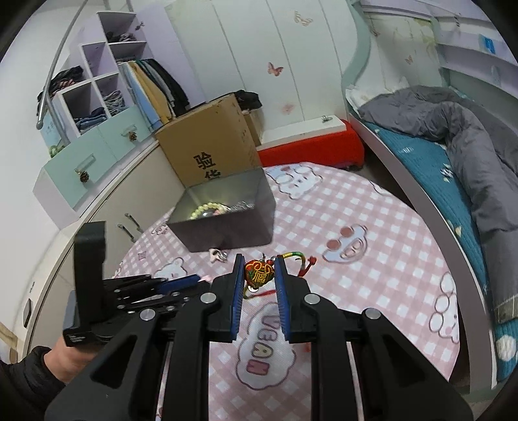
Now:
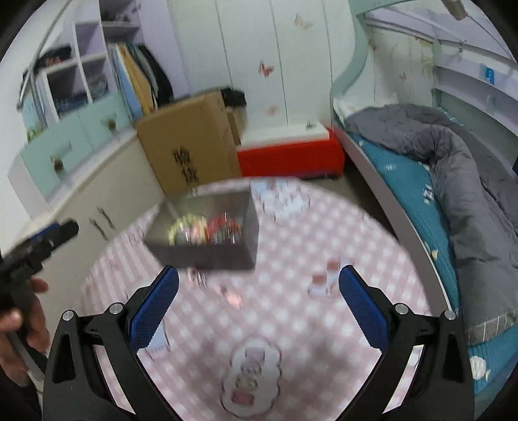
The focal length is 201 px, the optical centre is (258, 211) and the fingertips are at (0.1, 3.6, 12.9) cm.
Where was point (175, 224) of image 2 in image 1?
[197, 210]
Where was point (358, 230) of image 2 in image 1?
[370, 198]
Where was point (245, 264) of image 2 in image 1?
[264, 239]
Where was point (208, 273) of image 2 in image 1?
[229, 250]
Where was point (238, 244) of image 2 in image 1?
[253, 216]
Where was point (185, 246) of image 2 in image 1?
[204, 224]
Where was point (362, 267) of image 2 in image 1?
[376, 231]
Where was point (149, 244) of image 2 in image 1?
[173, 228]
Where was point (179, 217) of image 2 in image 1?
[201, 205]
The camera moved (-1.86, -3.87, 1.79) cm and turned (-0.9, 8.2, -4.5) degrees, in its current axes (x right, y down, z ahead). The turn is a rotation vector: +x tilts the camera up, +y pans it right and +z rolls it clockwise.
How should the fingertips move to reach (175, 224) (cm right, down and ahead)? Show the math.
Same point in image 1: (197, 210)
Lens distortion: small
Corrected for the turn = (197, 210) rotated by (0.9, -8.2, 4.5) degrees = (164, 200)
Shift in y = 200 − 224 = -24 px
Pixels from centre = 200 − 211 = -11 px
Depth = (focal length × move down − pixels from centre × move ahead) / shift = (201 × (-3.87) − (-11) × 1.79) / (-24) = (-777.87 − (-19.69)) / (-24) = -758.18 / (-24) = 31.6 cm
Right of the camera ≈ -14.0 cm
Down from the camera ≈ 2.2 cm
From the fingertips = (right, down, depth) − fingertips = (-14.0, 2.2, 31.6) − (0.1, 3.6, 12.9) = (-14.1, -1.4, 18.7) cm
Between the fingers? no
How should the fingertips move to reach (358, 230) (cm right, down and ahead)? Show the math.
Same point in image 1: (370, 198)
Lens distortion: too large to triangulate
Depth ≈ 26.7 cm
Right of the camera ≈ 14.6 cm
Down from the camera ≈ 2.8 cm
From the fingertips = (right, down, depth) − fingertips = (14.6, 2.8, 26.7) − (0.1, 3.6, 12.9) = (14.5, -0.8, 13.8) cm
Between the fingers? no
